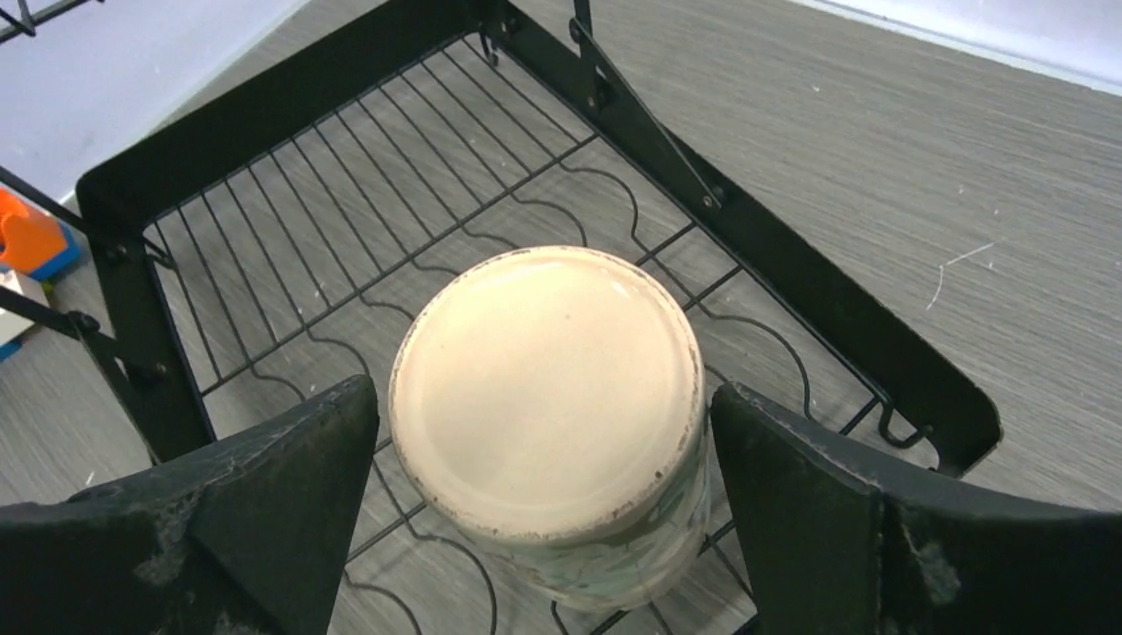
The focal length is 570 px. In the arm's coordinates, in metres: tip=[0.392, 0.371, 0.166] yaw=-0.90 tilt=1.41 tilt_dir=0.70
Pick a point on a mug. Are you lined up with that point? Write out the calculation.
Mug: pixel (551, 437)
Going straight down, the gripper lands at: (542, 393)
Error right in the picture ≈ 0.006 m
Error up in the picture ≈ -0.019 m
Picture right, in the arm's axes = (cos(yaw), sin(yaw)) = (cos(-0.90), sin(-0.90)) = (0.622, -0.783)
Picture up, in the arm's axes = (-sin(yaw), cos(yaw)) = (0.783, 0.622)
Move = error right × picture right + error up × picture up = 0.006 × (0.622, -0.783) + (-0.019) × (0.783, 0.622) = (-0.011, -0.017) m
New position = tip + move = (0.392, 0.371) + (-0.011, -0.017) = (0.381, 0.354) m
Distance to move = √((-0.011)² + (-0.017)²) = 0.02025 m
Lined up (within 0.02 m)? 0.02025 ≥ 0.02, so no
